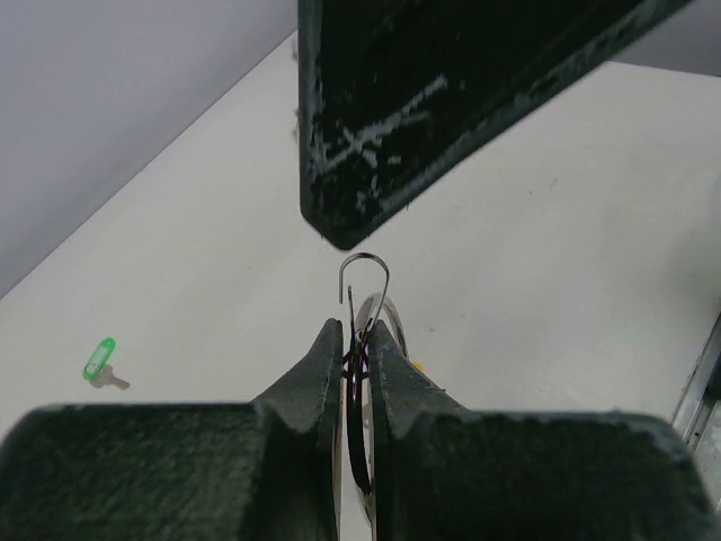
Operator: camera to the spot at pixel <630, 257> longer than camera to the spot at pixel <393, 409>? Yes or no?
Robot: yes
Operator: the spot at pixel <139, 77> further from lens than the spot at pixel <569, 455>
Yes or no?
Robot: yes
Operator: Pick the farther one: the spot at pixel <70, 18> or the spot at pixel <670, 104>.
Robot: the spot at pixel <70, 18>
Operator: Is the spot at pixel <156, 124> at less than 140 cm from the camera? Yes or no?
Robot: yes
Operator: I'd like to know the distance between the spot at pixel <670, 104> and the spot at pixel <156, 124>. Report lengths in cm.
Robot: 67.7 cm
